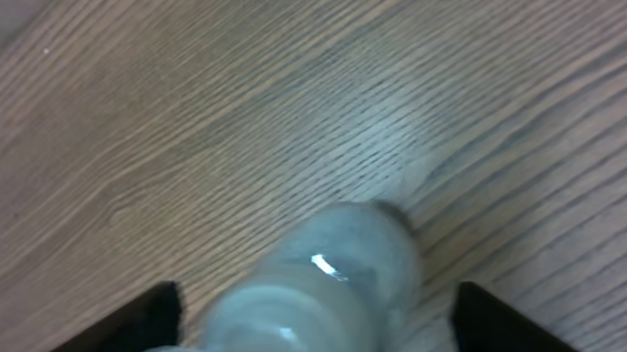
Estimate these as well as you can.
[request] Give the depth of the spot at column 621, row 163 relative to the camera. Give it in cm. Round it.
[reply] 17
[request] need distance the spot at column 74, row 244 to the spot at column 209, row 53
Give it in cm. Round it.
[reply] 16
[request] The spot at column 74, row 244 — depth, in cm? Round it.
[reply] 25
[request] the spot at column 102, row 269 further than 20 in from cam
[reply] No
